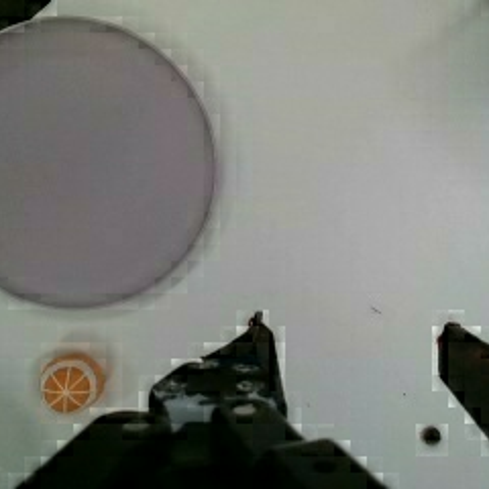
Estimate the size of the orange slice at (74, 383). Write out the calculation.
Physical size: about 5.0 cm
Endpoints: (41, 383), (102, 383)
Apparent size = 102 - 41 = 61 px
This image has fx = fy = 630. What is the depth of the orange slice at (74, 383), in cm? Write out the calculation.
Depth = focal length * physical size / apparent size = 630 * 5.0 / 61 = 51.6 cm
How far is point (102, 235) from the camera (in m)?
0.514
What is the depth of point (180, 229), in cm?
51.6
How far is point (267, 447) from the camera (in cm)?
9.5
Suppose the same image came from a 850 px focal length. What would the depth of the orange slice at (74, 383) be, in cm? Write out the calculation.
Depth = focal length * physical size / apparent size = 850 * 5.0 / 61 = 69.7 cm
